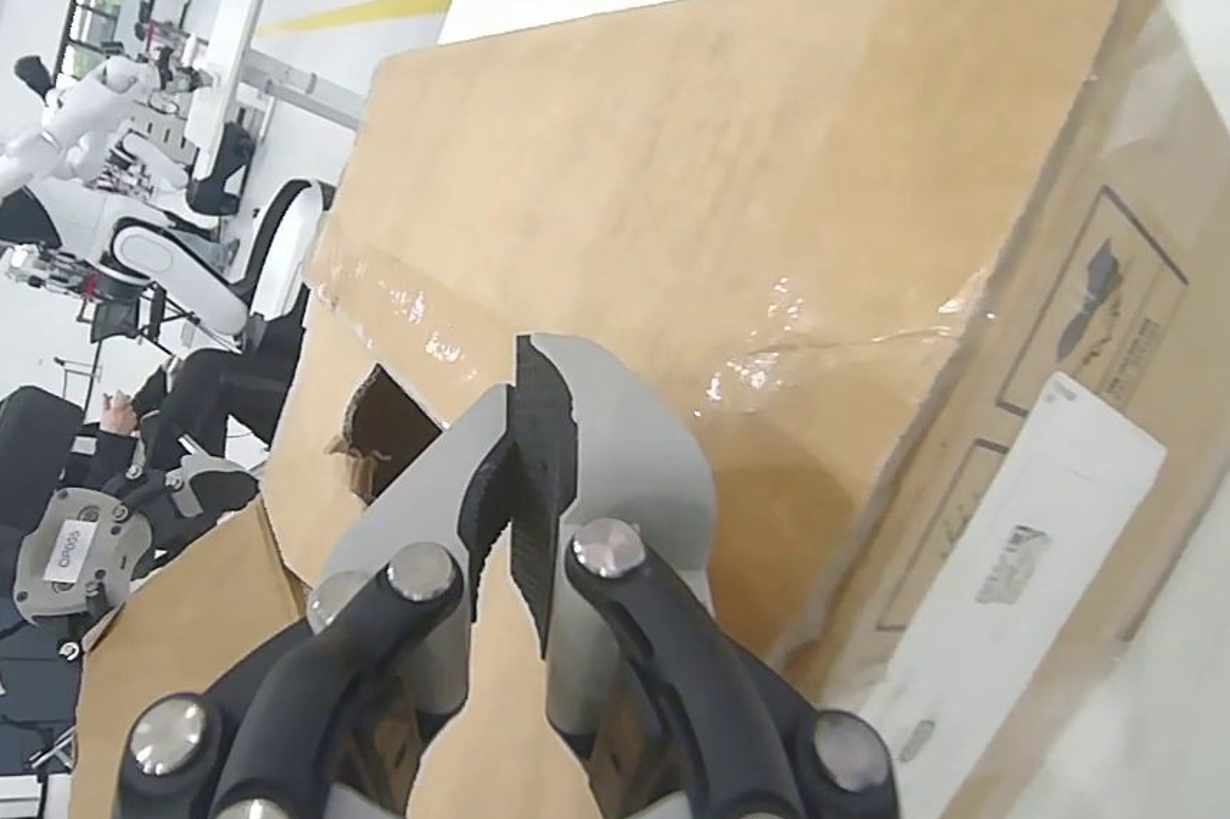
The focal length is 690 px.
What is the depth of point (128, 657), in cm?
32.9
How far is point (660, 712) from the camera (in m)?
0.069
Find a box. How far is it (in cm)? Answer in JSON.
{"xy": [890, 228], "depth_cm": 11.0}
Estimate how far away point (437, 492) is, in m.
0.103
